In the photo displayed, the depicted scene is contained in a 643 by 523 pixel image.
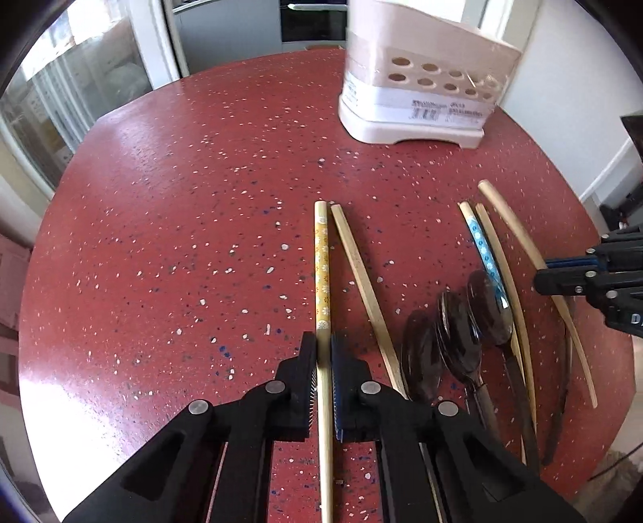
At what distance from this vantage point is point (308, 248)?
0.495 ft

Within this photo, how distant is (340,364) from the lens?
9.3cm

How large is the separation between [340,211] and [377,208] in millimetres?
28

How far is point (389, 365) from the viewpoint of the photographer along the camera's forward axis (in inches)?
4.84

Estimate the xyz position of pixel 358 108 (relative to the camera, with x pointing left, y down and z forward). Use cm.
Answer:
(-2.9, -13.9, 17.4)

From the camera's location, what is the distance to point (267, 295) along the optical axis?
13.9cm

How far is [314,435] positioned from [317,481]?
2.9 centimetres

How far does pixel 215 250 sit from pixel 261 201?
47mm

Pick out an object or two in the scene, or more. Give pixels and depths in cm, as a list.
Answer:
- round red speckled table (181,201): 16.7 cm
- plain bamboo chopstick (358,274): 14.2 cm
- blue-patterned chopstick (484,250): 14.9 cm
- yellow flower-patterned chopstick (322,262): 14.1 cm

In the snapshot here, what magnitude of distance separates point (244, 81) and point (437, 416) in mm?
407

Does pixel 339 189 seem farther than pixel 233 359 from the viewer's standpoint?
Yes

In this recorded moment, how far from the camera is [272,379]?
122 millimetres

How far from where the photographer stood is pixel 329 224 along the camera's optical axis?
158 mm

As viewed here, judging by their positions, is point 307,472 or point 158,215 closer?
point 307,472

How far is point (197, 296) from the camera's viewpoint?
138 mm

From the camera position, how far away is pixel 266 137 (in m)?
0.20

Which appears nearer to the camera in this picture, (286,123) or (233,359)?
(233,359)

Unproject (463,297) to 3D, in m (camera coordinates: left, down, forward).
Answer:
(-0.084, 0.014, 0.133)
